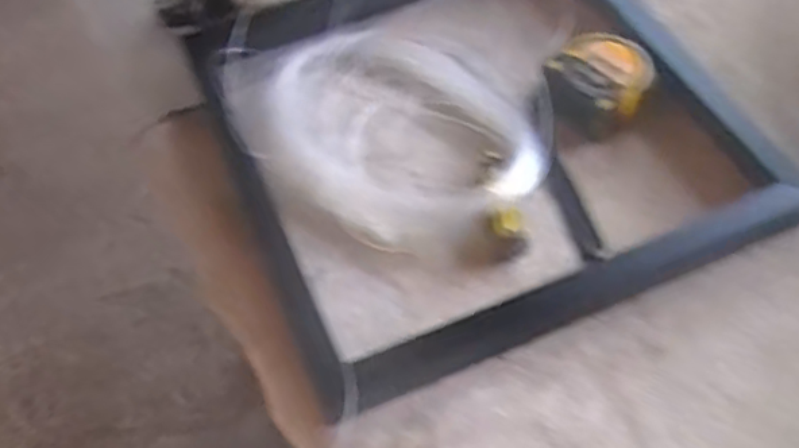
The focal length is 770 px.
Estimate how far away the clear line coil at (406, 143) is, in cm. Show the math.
Endpoints: (221, 76), (548, 170)
Physical span ~ 24.3 cm
Span in pixels = sqrt((548 - 221)**2 + (170 - 76)**2) = 340 px
Distance from the camera = focal length * physical span / span in pixels = 770 * 24.3 / 340 = 55.0 cm
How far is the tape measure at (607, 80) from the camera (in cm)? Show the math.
Endpoints: (561, 116), (636, 42)
Physical span ~ 7.6 cm
Span in pixels = sqrt((636 - 561)**2 + (116 - 42)**2) = 105 px
Distance from the camera = focal length * physical span / span in pixels = 770 * 7.6 / 105 = 55.7 cm
